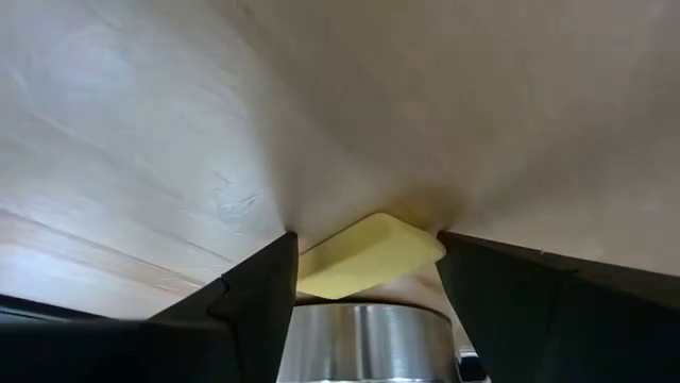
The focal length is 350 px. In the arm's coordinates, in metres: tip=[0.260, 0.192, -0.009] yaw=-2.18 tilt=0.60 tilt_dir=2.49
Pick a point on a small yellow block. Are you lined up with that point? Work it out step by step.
Small yellow block: pixel (367, 255)
Going straight down, the gripper lands at: (372, 248)
Error right in the picture ≈ -0.001 m
Error up in the picture ≈ 0.002 m
Picture right, in the arm's axes = (cos(yaw), sin(yaw)) = (cos(-2.18), sin(-2.18)) = (-0.572, -0.820)
Picture up, in the arm's axes = (-sin(yaw), cos(yaw)) = (0.820, -0.572)
Move = error right · picture right + error up · picture up = -0.001 · (-0.572, -0.820) + 0.002 · (0.820, -0.572) = (0.002, 0.000) m
New position = tip + move = (0.260, 0.192) + (0.002, 0.000) = (0.262, 0.192) m
Distance to move = √(0.002² + 0.000²) = 0.002 m
Lined up (within 0.02 m)? 0.002 < 0.02, so yes
